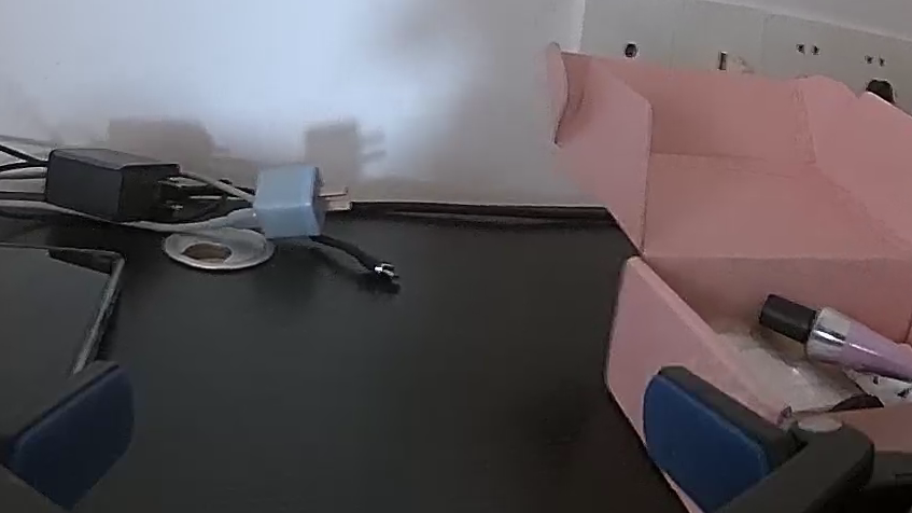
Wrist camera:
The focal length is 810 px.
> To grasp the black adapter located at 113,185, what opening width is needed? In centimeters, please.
about 3.7 centimeters
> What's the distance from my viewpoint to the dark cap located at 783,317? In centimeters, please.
about 30.2 centimeters
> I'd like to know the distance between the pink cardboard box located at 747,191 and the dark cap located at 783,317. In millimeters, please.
about 91 millimeters
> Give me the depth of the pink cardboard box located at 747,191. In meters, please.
about 0.376 meters
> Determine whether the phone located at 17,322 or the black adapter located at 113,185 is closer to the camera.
the phone
